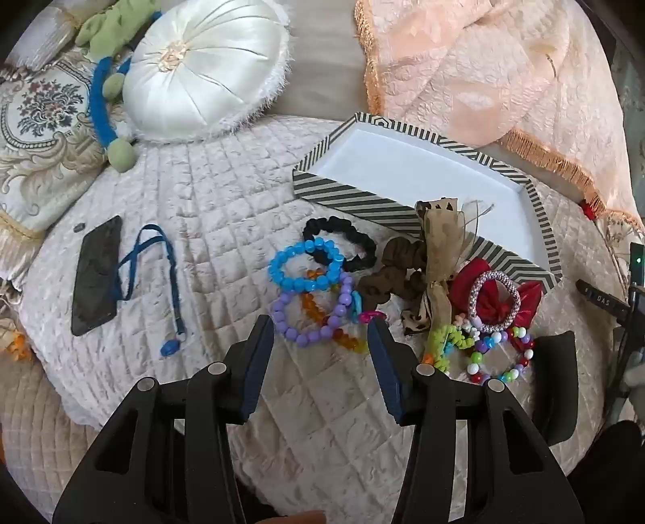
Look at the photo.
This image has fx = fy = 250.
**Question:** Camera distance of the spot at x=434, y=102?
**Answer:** 37.0 cm.

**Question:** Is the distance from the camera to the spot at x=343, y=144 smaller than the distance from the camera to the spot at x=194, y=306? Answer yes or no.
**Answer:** No.

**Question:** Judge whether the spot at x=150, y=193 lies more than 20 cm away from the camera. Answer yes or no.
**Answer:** Yes.

